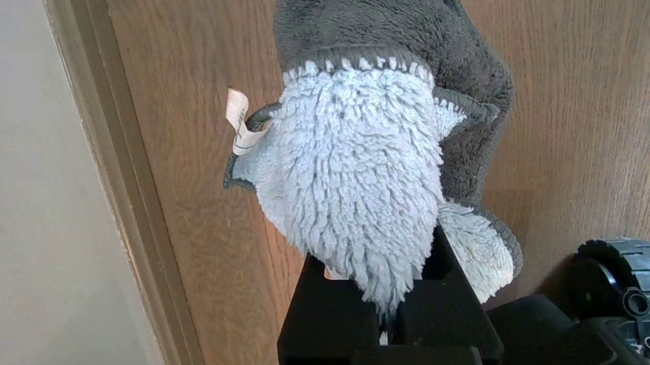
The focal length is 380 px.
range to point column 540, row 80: 430 millimetres
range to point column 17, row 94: 316 millimetres
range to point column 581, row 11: 399 millimetres
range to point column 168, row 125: 467 millimetres
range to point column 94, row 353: 410 millimetres
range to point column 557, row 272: 534 millimetres
